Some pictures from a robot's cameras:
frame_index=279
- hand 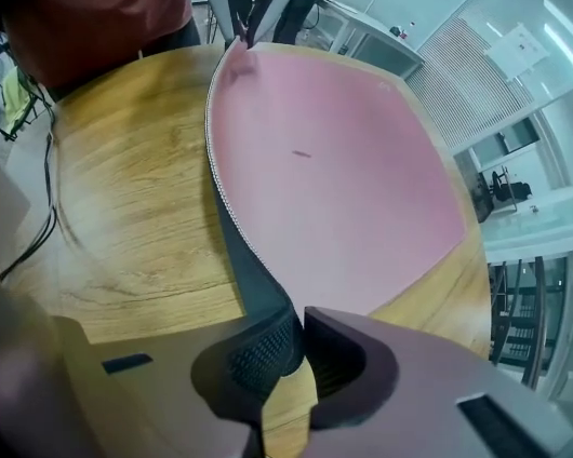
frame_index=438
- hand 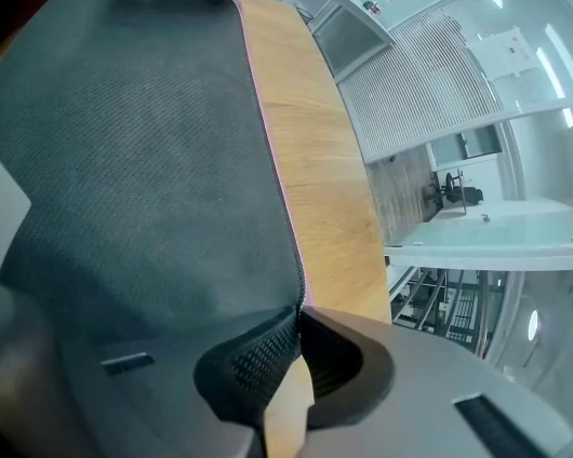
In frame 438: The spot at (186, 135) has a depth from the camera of 8.9 cm.
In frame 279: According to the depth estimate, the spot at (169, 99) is 16.6 cm from the camera.
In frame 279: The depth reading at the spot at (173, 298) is 13.2 cm.
